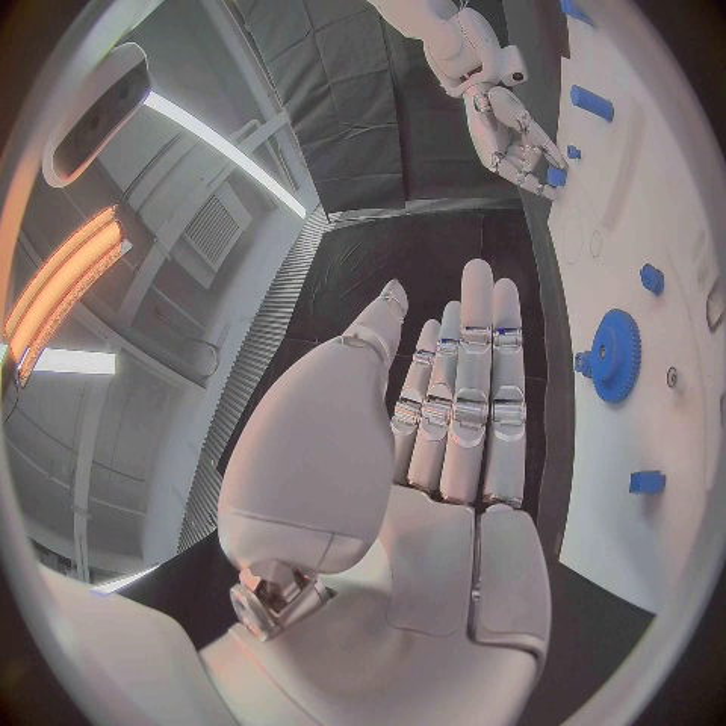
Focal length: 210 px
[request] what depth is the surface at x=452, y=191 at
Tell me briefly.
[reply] Measured from the camera, the surface at x=452, y=191 is 102.0 cm away.
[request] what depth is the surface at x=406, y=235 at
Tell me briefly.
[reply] Measured from the camera, the surface at x=406, y=235 is 105.8 cm away.
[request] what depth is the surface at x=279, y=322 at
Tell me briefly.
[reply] Measured from the camera, the surface at x=279, y=322 is 126.5 cm away.
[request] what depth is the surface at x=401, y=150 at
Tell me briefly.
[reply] Measured from the camera, the surface at x=401, y=150 is 92.6 cm away.
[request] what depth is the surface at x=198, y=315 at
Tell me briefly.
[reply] Measured from the camera, the surface at x=198, y=315 is 141.6 cm away.
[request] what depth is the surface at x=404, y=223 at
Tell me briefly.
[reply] Measured from the camera, the surface at x=404, y=223 is 110.2 cm away.
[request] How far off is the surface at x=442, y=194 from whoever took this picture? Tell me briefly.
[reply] The distance between the lens and the surface at x=442, y=194 is 105.8 cm.
